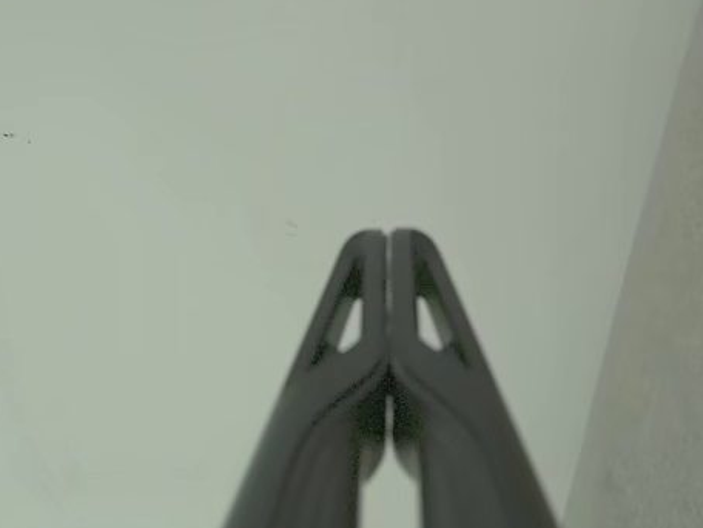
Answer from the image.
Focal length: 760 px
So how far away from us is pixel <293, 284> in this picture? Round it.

0.72 metres.

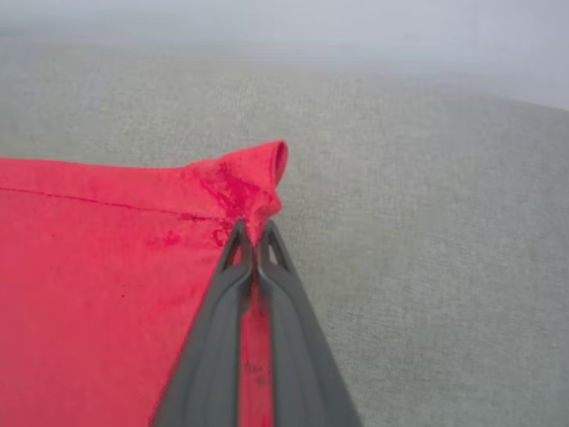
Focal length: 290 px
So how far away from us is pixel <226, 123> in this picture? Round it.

0.26 metres.

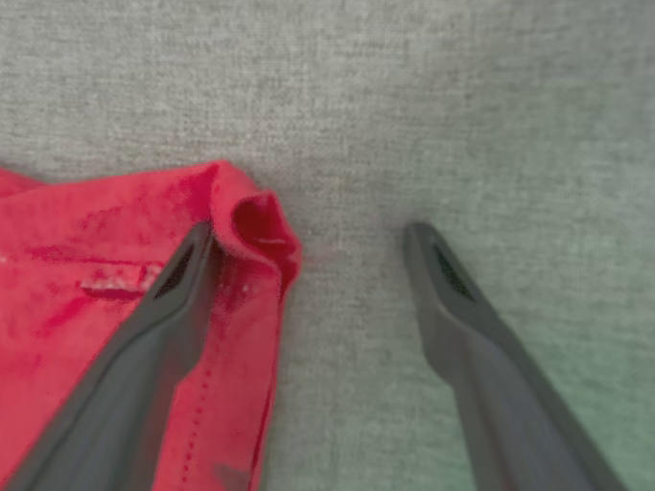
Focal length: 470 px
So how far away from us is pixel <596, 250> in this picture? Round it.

0.09 metres.

